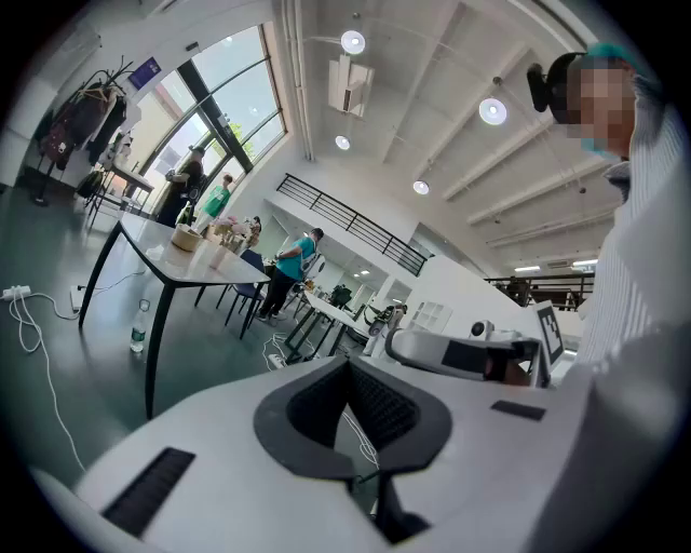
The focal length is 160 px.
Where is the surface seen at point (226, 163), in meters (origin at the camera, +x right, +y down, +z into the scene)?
(-3.280, -3.089, 3.377)

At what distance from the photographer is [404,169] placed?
576.6 centimetres

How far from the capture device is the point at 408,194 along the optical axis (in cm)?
615.3

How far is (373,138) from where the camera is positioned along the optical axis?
4.971 m

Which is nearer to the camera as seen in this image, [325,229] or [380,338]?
[380,338]

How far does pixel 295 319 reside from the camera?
140.27 inches

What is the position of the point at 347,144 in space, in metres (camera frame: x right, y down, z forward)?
(0.063, -4.371, 4.568)

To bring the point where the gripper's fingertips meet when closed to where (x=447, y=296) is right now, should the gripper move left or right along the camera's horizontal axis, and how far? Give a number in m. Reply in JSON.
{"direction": "right", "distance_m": 2.683}

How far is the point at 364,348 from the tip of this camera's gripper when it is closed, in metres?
4.586

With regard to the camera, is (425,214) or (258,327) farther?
(425,214)

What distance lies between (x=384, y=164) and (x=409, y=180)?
1.267m

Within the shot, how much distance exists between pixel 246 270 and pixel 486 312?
4.220 m

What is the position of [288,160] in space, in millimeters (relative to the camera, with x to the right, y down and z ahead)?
(-2165, -4427, 5327)

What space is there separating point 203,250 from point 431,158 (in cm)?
642.2

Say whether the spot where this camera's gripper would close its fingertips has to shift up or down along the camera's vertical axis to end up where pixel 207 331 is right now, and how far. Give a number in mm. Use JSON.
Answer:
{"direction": "down", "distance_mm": 527}

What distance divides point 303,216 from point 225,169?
3033 mm

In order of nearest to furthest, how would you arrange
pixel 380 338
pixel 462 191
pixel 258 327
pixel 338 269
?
pixel 258 327 → pixel 380 338 → pixel 462 191 → pixel 338 269

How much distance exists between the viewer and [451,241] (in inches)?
246.76

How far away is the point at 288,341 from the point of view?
7.141ft

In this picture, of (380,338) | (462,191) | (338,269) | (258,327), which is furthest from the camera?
(338,269)

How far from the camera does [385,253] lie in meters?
6.075

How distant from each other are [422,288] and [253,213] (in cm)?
663.5

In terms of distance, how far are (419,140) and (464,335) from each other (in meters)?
6.076

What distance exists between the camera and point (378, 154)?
5.608 m

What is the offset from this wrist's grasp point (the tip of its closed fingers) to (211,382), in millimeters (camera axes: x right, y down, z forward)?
(-1018, 758, 777)

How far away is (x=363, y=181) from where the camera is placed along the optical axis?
238.83 inches
